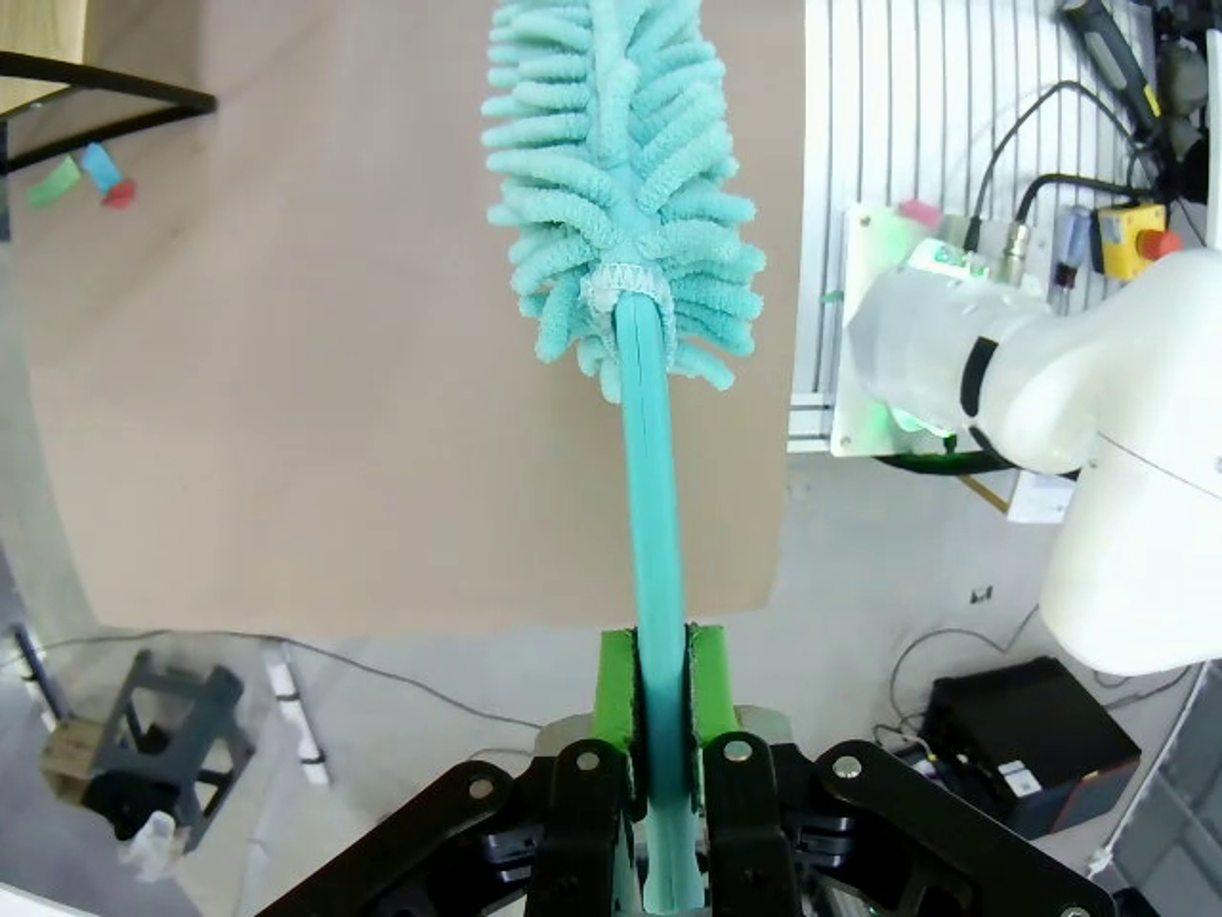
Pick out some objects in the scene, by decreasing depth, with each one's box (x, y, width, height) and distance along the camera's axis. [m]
- black box: [922, 657, 218, 182], 1.479 m
- gray plastic stool: [84, 650, 170, 202], 1.191 m

